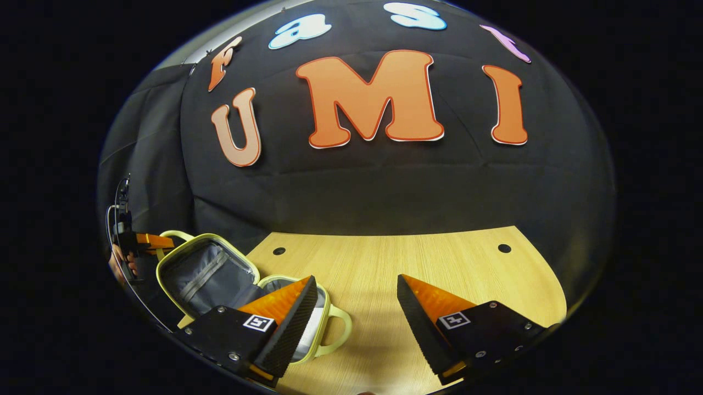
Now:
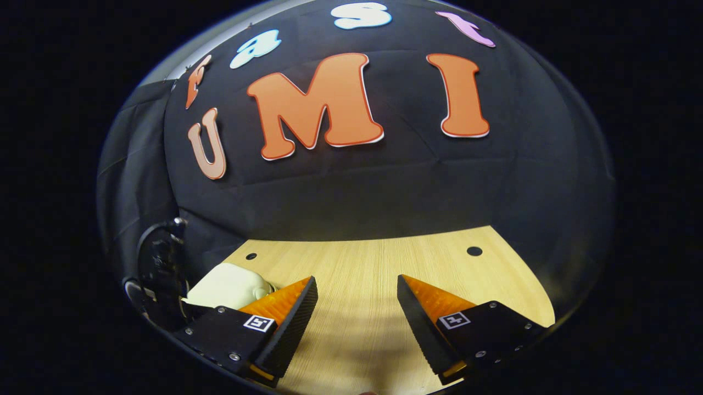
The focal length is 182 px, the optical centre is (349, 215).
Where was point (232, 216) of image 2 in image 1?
[259, 207]
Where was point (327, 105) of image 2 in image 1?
[391, 98]
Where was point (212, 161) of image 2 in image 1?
[242, 147]
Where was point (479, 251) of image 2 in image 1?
[508, 249]
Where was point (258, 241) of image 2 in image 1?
[283, 234]
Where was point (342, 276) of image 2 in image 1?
[388, 272]
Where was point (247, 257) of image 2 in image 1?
[274, 251]
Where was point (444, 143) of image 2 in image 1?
[491, 148]
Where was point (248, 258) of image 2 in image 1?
[276, 253]
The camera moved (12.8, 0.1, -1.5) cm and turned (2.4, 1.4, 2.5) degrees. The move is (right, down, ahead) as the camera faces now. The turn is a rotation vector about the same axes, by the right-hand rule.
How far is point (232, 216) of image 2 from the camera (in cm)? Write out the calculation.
Match in image 1: (259, 207)
Lens distortion: too large to triangulate
Depth by eye ≈ 64.8 cm
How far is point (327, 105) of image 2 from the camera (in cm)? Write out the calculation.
Match in image 1: (391, 98)
Lens distortion: too large to triangulate
Depth by eye ≈ 36.6 cm
